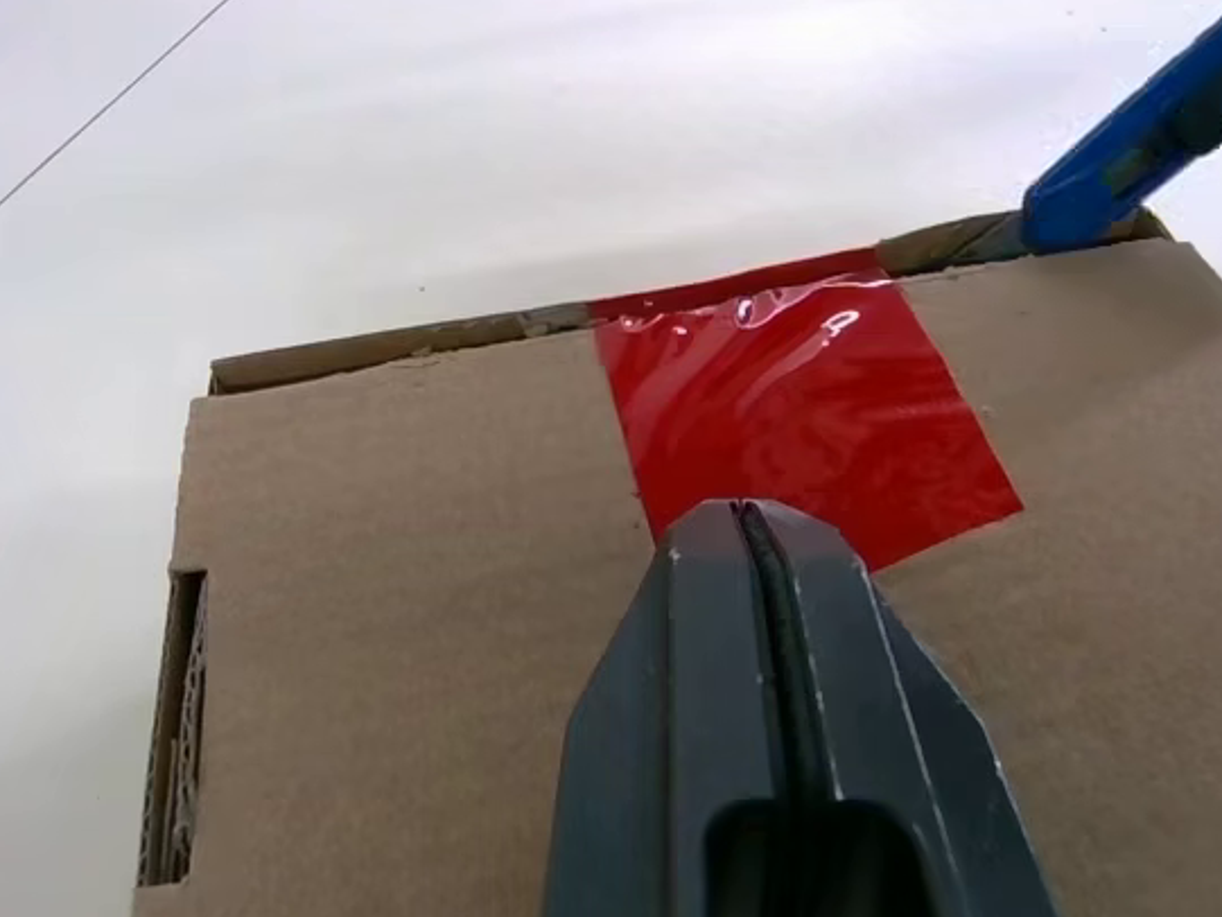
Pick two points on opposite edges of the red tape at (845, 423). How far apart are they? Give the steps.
Actual size ≈ 4.7 cm
Endpoints: (631, 462), (965, 402)
Apparent size = √((965 - 631)² + (462 - 402)²) = 339 px
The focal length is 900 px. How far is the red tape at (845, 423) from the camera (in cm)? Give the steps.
Distance from the camera = focal length × actual size / apparent size = 900 × 4.7 / 339 = 12.5 cm
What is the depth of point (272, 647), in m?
0.102
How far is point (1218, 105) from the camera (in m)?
0.140
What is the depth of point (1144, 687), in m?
0.098
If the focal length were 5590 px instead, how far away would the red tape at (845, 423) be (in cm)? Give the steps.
Distance from the camera = focal length × actual size / apparent size = 5590 × 4.7 / 339 = 77.5 cm
